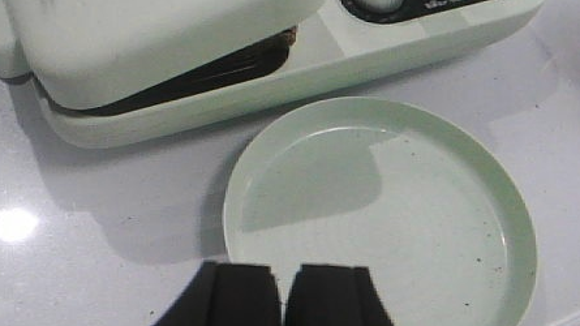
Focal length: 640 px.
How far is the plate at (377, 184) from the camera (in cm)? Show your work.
Physical size: about 18.5 cm
Opposite edges: (249, 145), (529, 298)
Apparent size = sqrt((529 - 249)^2 + (298 - 145)^2) = 319 px
Depth = focal length * physical size / apparent size = 640 * 18.5 / 319 = 37.1 cm
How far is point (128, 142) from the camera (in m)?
0.369
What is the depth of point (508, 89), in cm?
47.1
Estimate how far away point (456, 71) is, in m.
0.475
